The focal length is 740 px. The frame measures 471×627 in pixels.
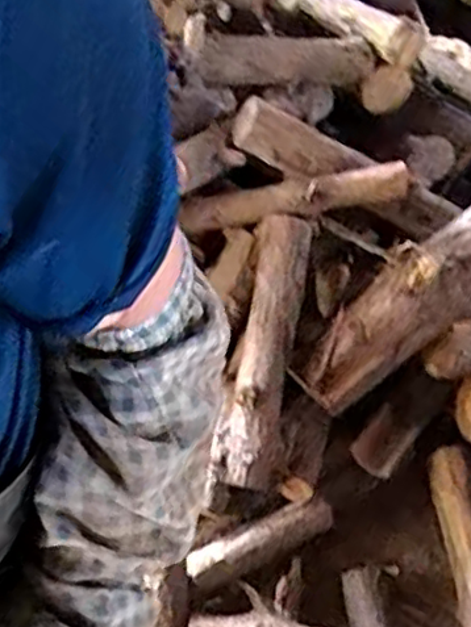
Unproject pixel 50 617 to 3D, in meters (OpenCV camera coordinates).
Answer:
(-0.107, 0.177, 0.415)

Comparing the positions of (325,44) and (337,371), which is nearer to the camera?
(337,371)

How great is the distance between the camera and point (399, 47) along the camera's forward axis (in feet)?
5.21

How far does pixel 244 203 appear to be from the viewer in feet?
4.71

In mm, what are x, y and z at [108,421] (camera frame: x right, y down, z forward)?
(-71, 60, 407)

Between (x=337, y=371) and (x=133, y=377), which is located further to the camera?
(x=337, y=371)

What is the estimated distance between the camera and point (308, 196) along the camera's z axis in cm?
137.3

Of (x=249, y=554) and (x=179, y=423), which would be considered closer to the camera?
(x=179, y=423)

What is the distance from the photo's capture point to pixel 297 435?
4.794 feet

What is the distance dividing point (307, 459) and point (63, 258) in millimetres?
1217

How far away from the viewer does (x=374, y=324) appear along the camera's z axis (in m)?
1.37

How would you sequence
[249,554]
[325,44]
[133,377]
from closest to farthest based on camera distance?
[133,377]
[249,554]
[325,44]

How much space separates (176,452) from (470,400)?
1.17 m

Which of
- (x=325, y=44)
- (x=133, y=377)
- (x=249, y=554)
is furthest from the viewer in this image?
(x=325, y=44)

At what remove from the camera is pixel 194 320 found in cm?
42.7

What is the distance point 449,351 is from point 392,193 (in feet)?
1.06

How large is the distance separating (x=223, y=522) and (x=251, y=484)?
19.0 centimetres

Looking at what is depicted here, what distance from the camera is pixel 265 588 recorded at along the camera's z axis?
4.367 ft

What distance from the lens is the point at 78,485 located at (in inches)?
16.45

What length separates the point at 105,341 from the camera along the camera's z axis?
39.5cm

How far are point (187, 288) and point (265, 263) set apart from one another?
36.67 inches

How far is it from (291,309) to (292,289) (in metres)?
0.04

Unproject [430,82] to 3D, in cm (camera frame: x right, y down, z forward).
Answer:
(48.2, -56.8, 191.0)
